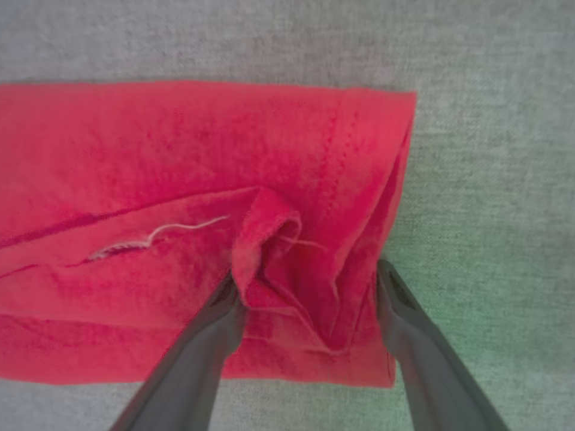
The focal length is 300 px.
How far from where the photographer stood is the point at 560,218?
0.264ft

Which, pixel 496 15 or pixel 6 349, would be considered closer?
pixel 496 15

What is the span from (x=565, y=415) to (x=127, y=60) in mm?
185

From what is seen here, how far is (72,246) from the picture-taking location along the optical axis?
10.3cm

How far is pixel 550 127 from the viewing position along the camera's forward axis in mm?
78

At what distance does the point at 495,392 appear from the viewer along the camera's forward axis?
9.2 cm

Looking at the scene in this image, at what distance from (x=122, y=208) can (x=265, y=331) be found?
0.200 feet

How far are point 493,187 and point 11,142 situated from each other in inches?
6.14

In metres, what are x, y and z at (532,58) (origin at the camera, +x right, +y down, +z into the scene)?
(0.068, -0.044, 0.077)

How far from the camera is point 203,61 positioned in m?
0.09

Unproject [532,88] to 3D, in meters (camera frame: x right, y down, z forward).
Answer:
(0.069, -0.036, 0.078)

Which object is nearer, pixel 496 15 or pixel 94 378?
pixel 496 15

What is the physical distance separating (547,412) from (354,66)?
12.8cm

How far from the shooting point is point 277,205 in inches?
3.38

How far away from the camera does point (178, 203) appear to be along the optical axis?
94 mm

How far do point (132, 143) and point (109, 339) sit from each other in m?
0.07

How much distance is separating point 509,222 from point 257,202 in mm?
75

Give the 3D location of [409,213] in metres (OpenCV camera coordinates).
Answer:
(0.038, -0.001, 0.089)

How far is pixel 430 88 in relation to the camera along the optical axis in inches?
3.25

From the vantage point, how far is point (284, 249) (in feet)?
0.29

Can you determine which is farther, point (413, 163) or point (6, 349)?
point (6, 349)
